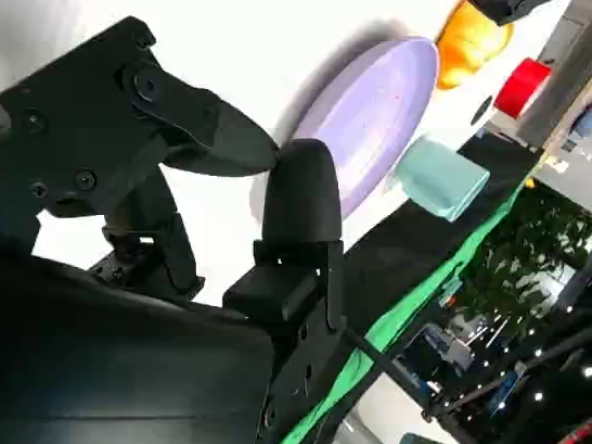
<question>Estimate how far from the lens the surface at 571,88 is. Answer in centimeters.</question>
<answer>About 194.8 cm from the camera.</answer>
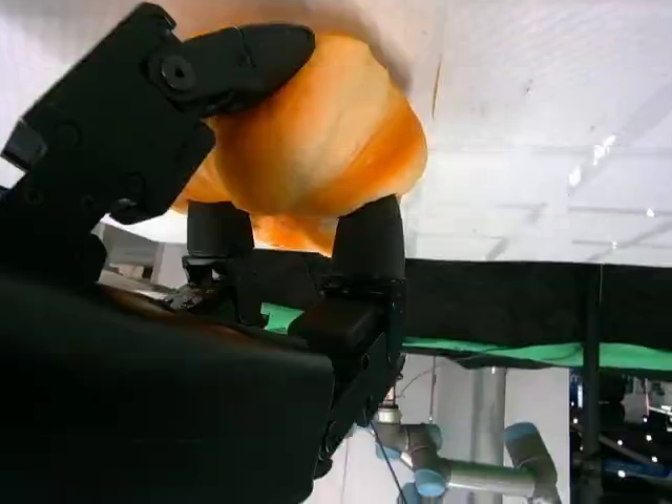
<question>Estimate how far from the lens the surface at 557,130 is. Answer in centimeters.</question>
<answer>About 17.5 cm from the camera.</answer>
